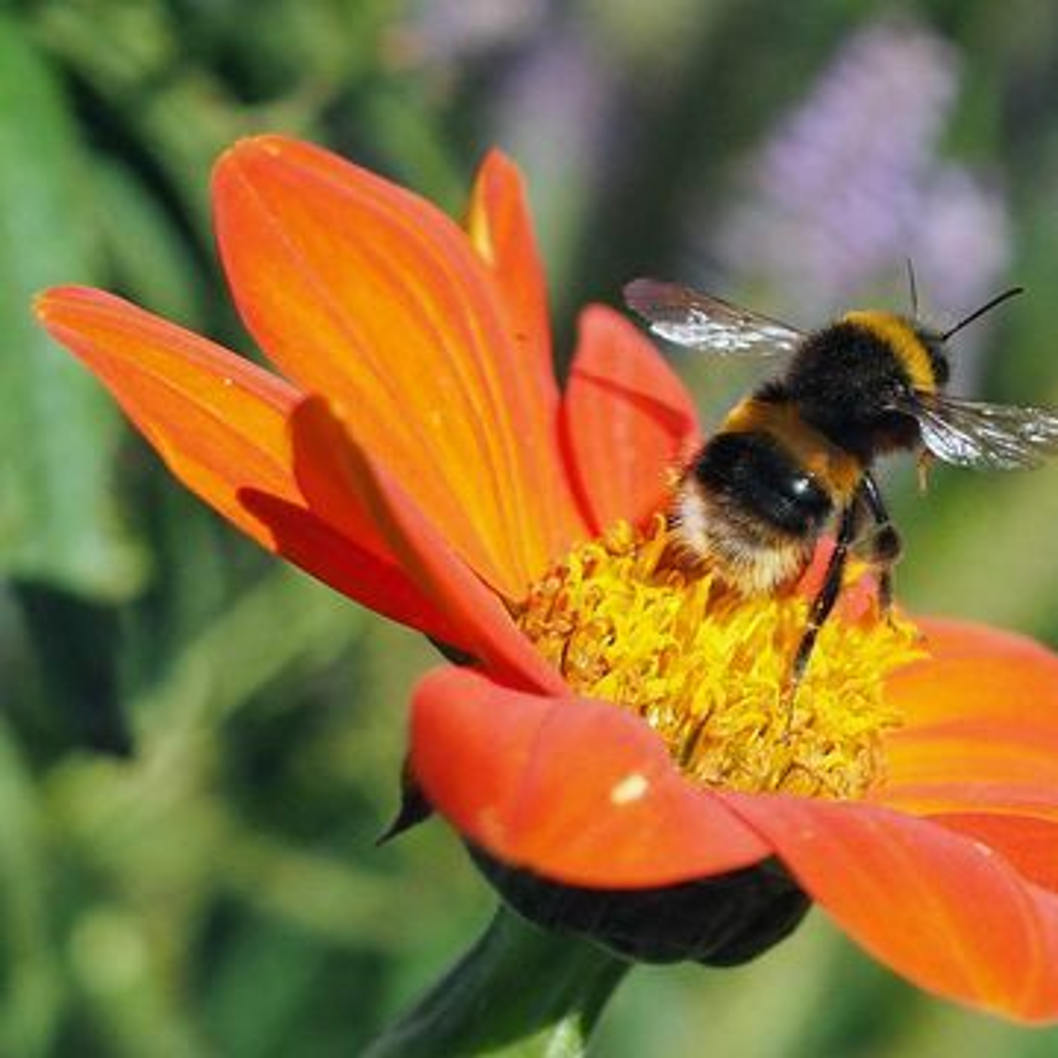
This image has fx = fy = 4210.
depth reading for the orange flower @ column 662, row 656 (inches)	8.2
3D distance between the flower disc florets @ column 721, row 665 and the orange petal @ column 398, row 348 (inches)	0.9
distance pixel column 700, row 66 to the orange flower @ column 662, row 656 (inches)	3.5
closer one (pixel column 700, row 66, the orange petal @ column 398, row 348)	orange petal @ column 398, row 348
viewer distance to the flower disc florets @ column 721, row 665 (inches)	8.3
